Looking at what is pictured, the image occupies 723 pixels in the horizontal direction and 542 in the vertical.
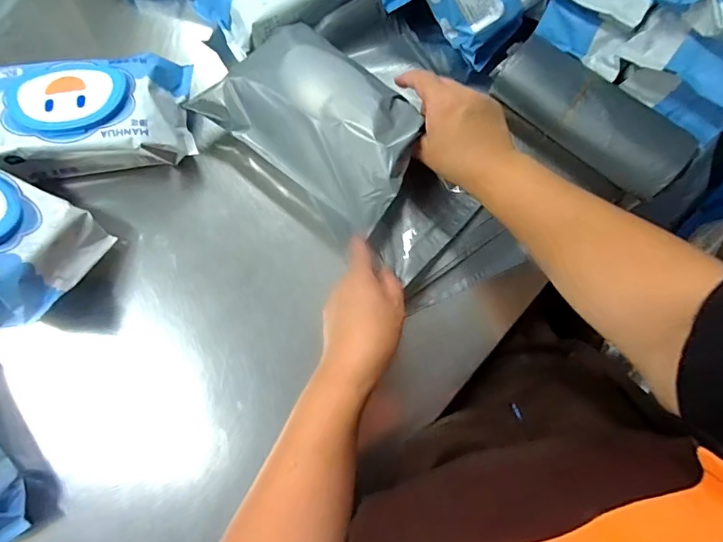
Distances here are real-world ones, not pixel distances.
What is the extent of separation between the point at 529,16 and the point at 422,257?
313 millimetres

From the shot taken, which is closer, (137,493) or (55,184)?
(137,493)

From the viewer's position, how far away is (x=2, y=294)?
35.1 centimetres

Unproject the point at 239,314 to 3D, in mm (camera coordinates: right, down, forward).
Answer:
(-120, 42, 440)

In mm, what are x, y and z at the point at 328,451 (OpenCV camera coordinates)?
(-24, 129, 329)

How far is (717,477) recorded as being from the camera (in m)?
0.229

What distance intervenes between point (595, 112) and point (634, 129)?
4.2cm

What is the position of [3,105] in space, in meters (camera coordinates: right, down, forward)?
(-0.336, -0.156, 0.402)

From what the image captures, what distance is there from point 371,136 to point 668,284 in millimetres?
259

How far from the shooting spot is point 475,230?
45.5 cm

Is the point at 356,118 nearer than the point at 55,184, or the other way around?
the point at 356,118

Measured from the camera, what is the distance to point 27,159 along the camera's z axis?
41.0 cm

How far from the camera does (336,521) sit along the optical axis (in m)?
0.318

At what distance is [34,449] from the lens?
1.349 feet

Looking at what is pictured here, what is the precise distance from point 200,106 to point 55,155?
0.143 meters

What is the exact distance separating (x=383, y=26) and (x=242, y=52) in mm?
165

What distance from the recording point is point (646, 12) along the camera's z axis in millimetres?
401

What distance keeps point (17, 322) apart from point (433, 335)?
1.209 ft

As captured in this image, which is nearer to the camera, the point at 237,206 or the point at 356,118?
the point at 356,118

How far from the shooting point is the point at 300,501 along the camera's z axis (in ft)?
1.026

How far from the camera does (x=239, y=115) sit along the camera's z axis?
1.424 ft
